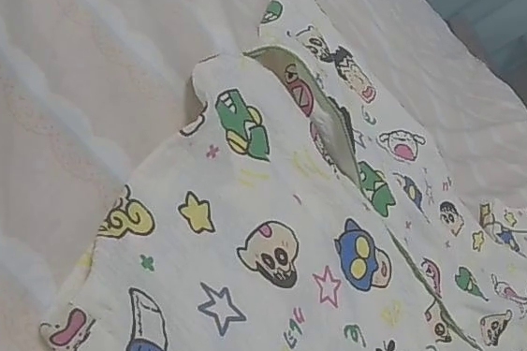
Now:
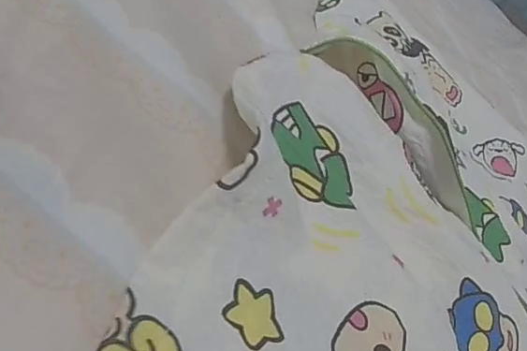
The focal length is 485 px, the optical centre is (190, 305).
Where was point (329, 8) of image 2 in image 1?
[270, 21]
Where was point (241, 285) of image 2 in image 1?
[190, 195]
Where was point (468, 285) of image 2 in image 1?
[351, 223]
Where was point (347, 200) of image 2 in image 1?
[264, 156]
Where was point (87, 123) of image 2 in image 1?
[102, 90]
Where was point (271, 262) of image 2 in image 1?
[210, 185]
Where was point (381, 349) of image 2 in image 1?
[280, 251]
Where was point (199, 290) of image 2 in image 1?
[165, 193]
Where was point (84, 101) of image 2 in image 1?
[101, 77]
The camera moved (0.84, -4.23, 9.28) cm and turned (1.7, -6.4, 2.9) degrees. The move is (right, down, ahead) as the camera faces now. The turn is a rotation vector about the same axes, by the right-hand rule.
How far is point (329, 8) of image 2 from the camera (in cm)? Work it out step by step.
Same point in image 1: (270, 21)
Lens distortion: too large to triangulate
Depth: about 25.9 cm
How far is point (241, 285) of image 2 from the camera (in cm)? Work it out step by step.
Same point in image 1: (190, 195)
Lens distortion: small
Without the rotation = (190, 195) rotated by (-1.7, 6.4, -2.9) degrees = (239, 208)
Parallax in y = 208 - 285 = -77 px
Pixels from centre = 208 - 305 = -97 px
Depth = (focal length * move down - pixels from centre * move ahead) / parallax = (485 * (-4.23) - (-97) * 9.28) / (-77) = (-2051.55 - (-900.16)) / (-77) = -1151.39 / (-77) = 15.0 cm
